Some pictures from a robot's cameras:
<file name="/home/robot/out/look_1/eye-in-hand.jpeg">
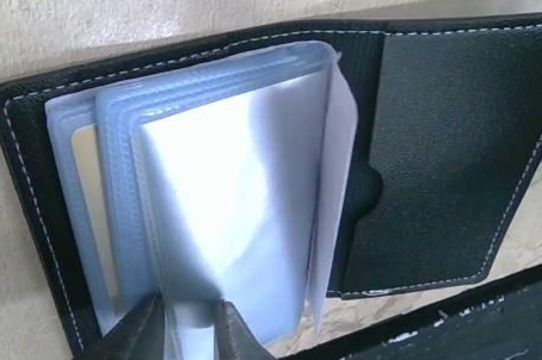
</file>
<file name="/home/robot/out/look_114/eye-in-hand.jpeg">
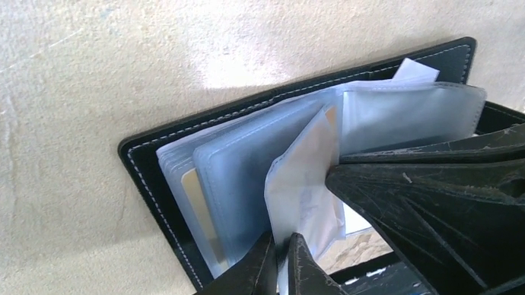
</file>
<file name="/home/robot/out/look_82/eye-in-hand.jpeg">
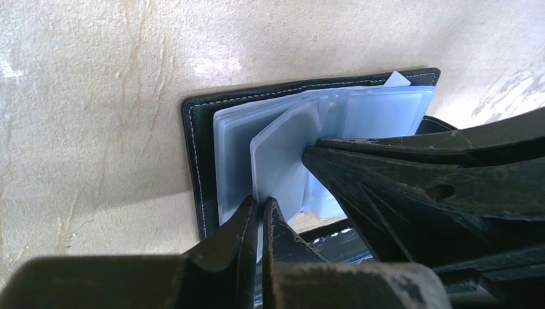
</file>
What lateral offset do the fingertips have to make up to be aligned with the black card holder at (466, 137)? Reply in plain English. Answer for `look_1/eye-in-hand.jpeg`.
I'd say 8 cm to the right.
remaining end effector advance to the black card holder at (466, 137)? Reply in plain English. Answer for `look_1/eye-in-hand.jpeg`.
Close to 4 cm.
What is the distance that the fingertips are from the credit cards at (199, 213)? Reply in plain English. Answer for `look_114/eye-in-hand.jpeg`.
Estimated at 4 cm.
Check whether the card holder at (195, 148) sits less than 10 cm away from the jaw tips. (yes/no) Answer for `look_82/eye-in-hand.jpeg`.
Yes
